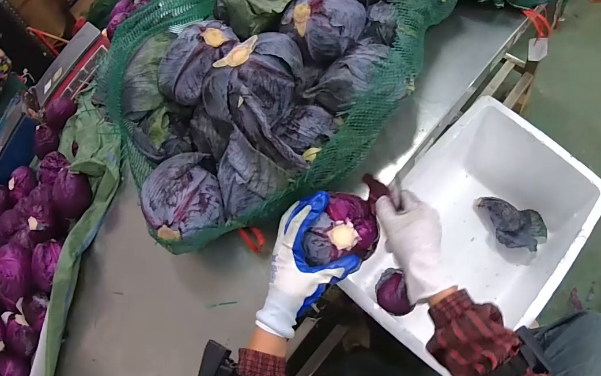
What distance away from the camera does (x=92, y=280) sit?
67.8cm

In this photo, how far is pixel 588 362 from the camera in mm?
354

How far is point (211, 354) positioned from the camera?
39.7cm

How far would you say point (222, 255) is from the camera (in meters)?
0.575

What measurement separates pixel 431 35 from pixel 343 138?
344mm

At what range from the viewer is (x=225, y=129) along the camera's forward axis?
20.68 inches

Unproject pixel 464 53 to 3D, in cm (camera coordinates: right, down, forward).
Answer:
(29.8, -26.6, 59.3)

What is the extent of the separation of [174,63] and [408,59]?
35.4 cm

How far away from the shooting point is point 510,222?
0.878 metres

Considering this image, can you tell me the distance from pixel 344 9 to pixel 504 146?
0.605 meters

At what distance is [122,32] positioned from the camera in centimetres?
60.6

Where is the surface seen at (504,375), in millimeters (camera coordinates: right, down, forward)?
(199, 195, 281)

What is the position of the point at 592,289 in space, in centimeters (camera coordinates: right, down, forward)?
(112.6, 40.0, 99.9)

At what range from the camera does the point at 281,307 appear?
410 mm

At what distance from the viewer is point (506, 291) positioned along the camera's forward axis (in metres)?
0.840

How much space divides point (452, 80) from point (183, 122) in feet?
1.582

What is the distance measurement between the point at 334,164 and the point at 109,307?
541 mm
